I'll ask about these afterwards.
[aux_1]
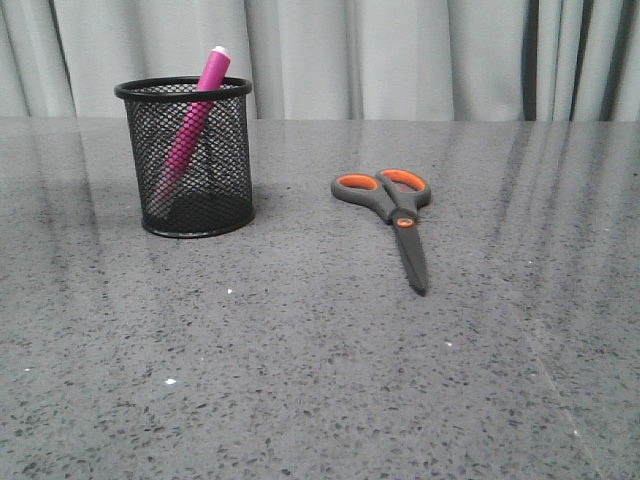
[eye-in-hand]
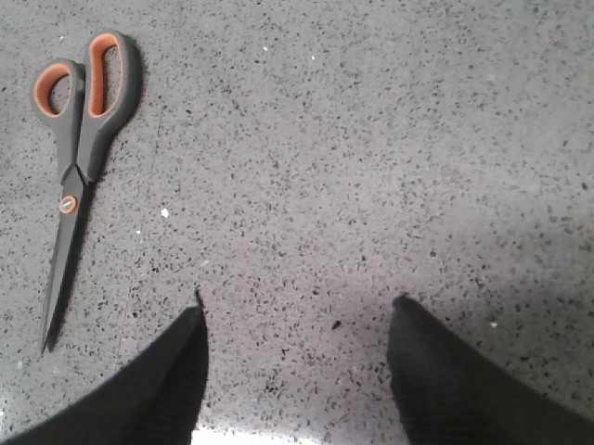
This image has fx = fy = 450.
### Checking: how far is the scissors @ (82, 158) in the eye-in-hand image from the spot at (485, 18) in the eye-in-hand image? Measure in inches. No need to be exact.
Around 9 in, point to point.

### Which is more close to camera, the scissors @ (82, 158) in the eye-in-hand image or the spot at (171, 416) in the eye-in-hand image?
The spot at (171, 416) in the eye-in-hand image, it seems.

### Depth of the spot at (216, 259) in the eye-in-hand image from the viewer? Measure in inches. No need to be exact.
Somewhere near 9 in.

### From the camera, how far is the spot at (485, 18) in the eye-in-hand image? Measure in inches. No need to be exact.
Depth: 9 in.

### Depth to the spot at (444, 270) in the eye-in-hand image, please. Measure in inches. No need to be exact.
It's about 8 in away.

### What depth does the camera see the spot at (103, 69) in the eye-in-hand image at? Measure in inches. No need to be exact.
Estimated at 12 in.

